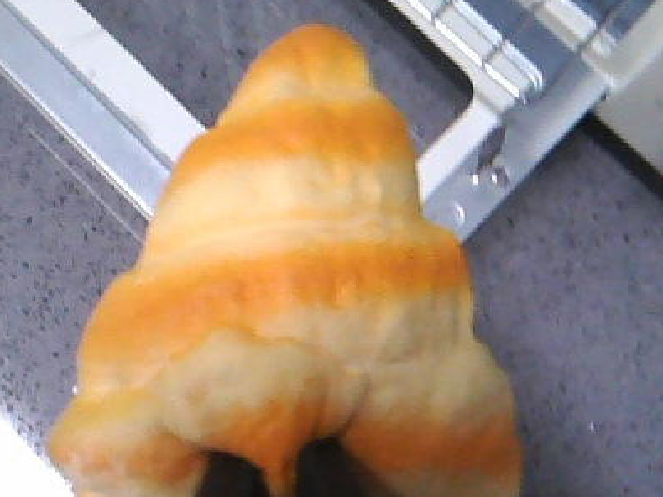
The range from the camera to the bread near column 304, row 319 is 4.6 inches.
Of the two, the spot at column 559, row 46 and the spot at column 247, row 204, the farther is the spot at column 559, row 46.
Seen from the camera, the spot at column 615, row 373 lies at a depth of 13.4 inches.
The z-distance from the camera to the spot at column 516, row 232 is 13.8 inches.
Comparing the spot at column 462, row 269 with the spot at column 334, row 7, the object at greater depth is the spot at column 334, row 7.
